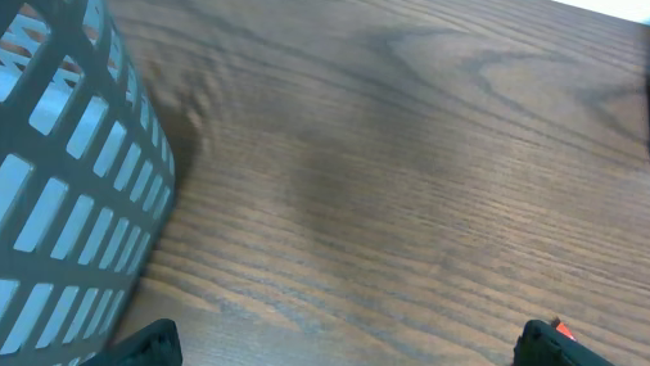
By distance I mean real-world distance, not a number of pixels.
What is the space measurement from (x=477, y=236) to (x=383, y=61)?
17.3cm

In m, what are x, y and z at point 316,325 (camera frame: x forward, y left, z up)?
(0.299, 0.006, -0.103)

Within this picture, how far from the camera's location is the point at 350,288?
308mm

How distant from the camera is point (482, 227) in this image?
327 mm

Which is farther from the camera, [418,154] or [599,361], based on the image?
[418,154]

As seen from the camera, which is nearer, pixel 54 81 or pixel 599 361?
pixel 599 361

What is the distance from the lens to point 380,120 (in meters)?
0.353

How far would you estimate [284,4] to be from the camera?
1.271 ft

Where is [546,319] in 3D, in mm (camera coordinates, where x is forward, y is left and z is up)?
(305, -169, -104)

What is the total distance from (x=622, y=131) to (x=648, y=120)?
0.031 m

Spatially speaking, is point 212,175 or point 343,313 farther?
point 212,175

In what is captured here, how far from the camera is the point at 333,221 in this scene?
1.062 ft

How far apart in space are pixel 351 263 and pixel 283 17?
0.751ft

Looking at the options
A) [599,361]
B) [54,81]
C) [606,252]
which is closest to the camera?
[599,361]

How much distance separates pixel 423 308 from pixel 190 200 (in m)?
0.194

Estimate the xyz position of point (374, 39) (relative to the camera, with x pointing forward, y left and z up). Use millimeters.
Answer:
(379, -45, 130)

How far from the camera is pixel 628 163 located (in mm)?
349

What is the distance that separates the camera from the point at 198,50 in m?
0.367

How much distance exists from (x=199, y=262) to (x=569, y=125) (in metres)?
0.332

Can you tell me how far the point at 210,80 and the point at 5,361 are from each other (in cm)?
25.4

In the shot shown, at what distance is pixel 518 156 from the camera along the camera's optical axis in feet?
1.141

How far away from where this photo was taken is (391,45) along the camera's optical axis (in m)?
0.378

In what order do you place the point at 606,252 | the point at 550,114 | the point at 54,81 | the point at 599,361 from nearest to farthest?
1. the point at 599,361
2. the point at 54,81
3. the point at 606,252
4. the point at 550,114
